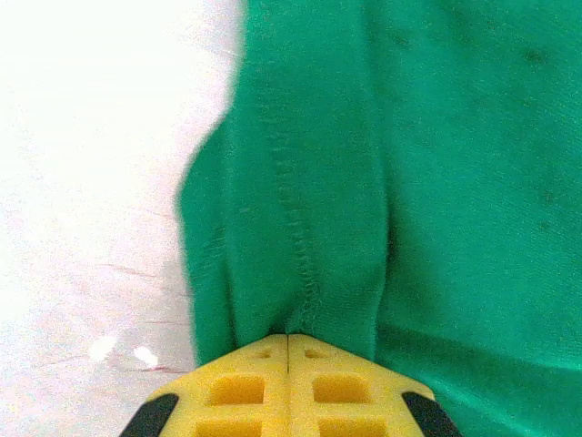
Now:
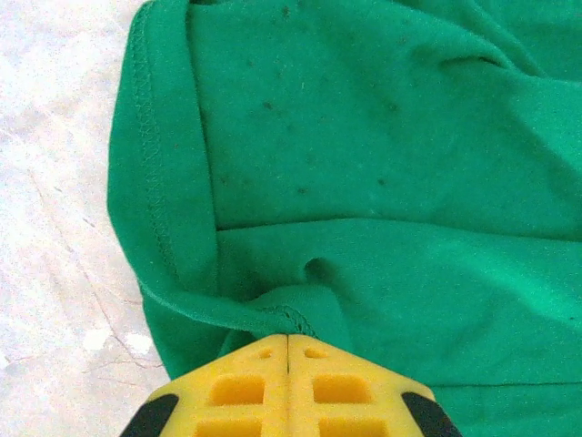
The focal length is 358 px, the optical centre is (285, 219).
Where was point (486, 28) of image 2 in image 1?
out of view
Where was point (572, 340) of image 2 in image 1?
out of view
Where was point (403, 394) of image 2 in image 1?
on the gripper
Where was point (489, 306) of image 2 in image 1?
out of view
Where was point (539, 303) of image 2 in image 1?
out of view
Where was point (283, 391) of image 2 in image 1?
on the gripper
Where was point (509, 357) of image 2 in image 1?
out of view
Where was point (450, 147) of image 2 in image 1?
out of view
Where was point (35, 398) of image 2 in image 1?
out of view
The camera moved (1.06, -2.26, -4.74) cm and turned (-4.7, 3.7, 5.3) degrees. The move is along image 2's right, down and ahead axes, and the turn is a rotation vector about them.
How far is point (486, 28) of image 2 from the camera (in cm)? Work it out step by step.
In image 1: out of view, so can't triangulate
Depth by eye: about 13.2 cm
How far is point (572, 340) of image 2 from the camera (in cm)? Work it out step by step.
In image 1: out of view, so can't triangulate
Depth by eye: about 16.1 cm
